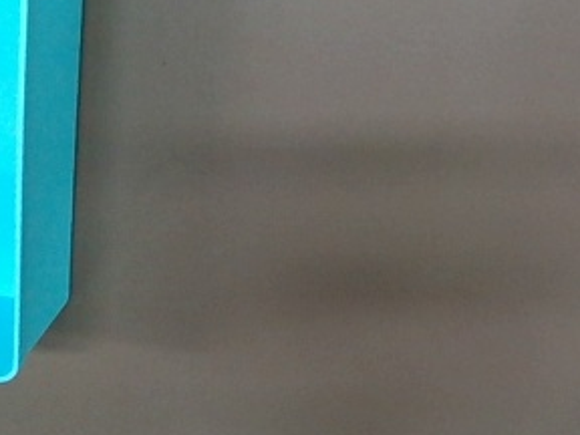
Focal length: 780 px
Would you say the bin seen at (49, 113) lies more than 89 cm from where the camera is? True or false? false
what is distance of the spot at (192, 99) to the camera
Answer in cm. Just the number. 58.4
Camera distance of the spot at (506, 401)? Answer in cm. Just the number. 62.7
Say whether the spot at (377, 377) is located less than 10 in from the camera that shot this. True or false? false
